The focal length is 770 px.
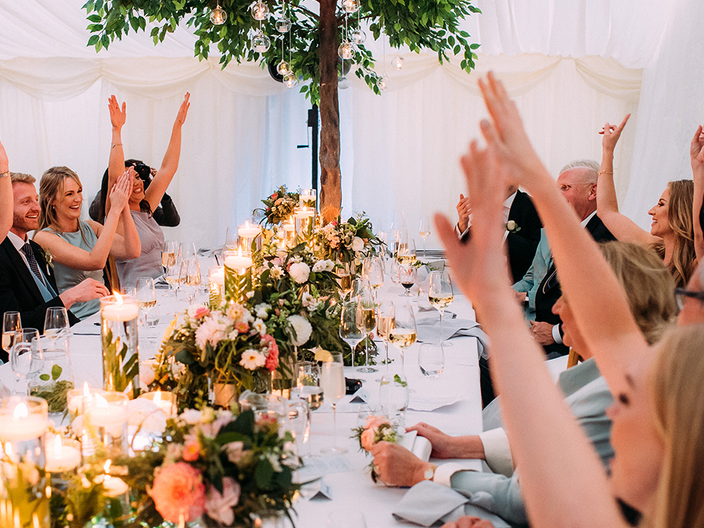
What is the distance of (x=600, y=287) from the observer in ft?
4.72

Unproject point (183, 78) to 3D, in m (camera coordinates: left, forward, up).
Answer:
(2.01, 9.03, 2.21)

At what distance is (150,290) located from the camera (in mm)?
3177

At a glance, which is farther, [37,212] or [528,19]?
[528,19]

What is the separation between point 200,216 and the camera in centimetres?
929

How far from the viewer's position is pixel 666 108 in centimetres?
638

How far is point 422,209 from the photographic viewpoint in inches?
357

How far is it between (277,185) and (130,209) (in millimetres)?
4803

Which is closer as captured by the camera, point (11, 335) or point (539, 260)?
point (11, 335)

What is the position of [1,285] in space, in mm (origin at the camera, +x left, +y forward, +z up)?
(1688, 3610, -102)

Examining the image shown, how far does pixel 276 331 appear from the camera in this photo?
7.49ft

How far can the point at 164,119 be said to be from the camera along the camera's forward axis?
9160 mm

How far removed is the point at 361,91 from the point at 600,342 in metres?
7.84

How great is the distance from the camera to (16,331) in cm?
241

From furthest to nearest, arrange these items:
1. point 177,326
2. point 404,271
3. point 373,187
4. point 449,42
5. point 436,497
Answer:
point 373,187, point 449,42, point 404,271, point 177,326, point 436,497

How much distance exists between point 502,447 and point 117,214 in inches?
104

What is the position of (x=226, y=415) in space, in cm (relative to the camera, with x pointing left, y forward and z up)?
(21, 126, -25)

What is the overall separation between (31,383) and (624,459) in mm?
1857

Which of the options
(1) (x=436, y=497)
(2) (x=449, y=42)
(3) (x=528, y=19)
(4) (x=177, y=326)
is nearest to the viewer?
(1) (x=436, y=497)

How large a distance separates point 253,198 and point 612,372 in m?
8.30

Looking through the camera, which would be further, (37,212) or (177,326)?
(37,212)

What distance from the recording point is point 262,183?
962 centimetres

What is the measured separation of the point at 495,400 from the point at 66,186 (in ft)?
8.54
